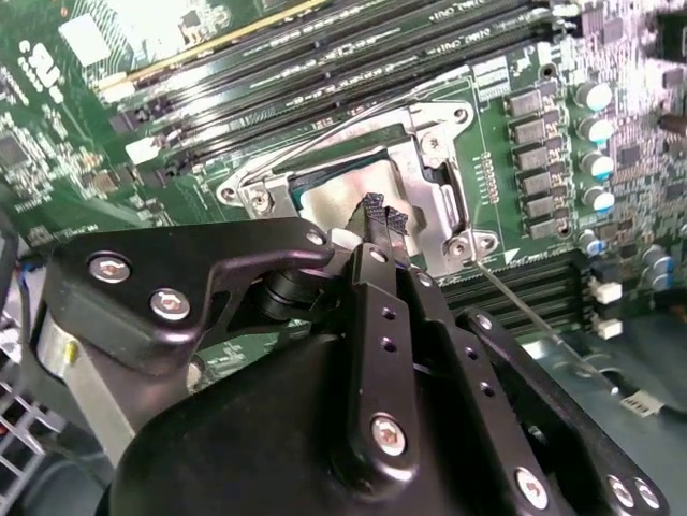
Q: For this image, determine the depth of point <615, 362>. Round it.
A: About 19 centimeters
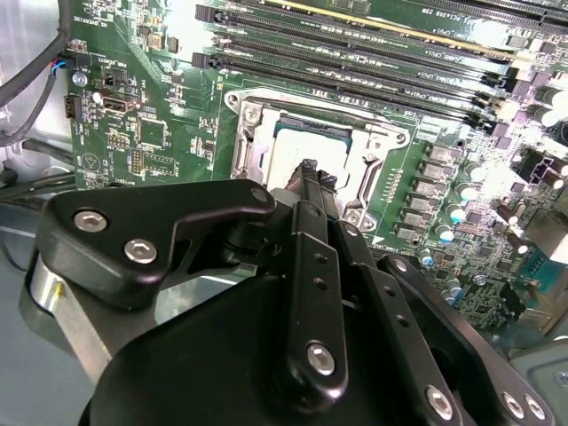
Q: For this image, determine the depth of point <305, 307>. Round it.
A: About 7 centimeters
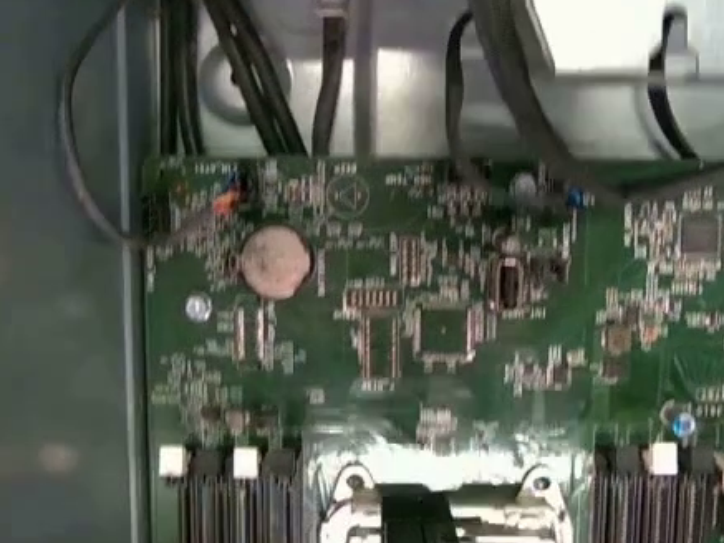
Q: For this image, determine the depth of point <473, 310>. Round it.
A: About 19 centimeters
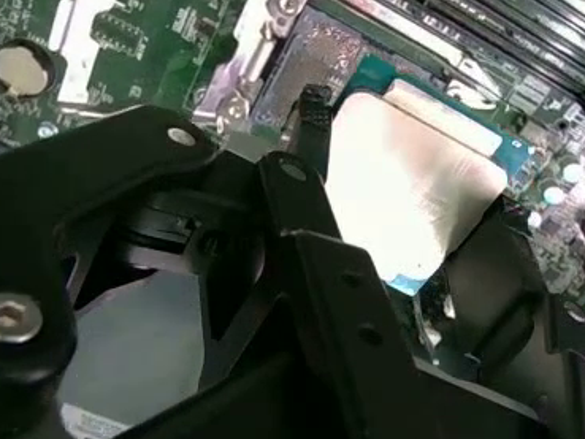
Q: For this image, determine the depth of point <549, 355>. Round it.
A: About 10 centimeters
